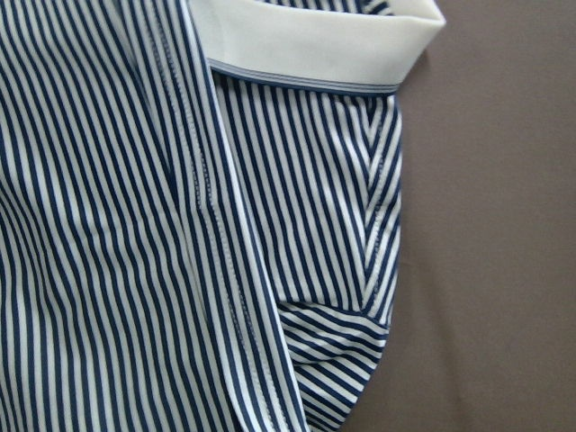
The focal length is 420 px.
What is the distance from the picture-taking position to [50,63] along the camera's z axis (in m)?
0.221

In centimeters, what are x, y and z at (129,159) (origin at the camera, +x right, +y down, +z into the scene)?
(-8.3, -2.9, 21.6)

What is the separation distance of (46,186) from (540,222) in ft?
0.828

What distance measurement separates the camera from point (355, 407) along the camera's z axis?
20.9cm

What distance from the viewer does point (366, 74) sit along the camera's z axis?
0.204 meters

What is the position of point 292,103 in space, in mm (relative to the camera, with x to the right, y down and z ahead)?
(2, -56, 211)

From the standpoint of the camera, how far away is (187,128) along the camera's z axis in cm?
20.9

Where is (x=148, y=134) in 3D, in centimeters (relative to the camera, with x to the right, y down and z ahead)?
(-7.3, -4.2, 21.6)

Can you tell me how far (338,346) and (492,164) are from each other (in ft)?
0.393

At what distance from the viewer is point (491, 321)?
0.207 metres

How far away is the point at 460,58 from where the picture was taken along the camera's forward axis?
0.701 feet

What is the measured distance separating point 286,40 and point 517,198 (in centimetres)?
14.0

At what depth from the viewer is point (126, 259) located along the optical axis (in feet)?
0.709

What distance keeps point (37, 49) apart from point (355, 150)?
17.6 centimetres

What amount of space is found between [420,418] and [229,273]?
0.120 meters

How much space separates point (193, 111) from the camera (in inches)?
8.20

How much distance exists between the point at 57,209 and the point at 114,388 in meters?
0.096

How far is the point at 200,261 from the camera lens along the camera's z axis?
206 millimetres

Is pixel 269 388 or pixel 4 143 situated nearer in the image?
pixel 269 388
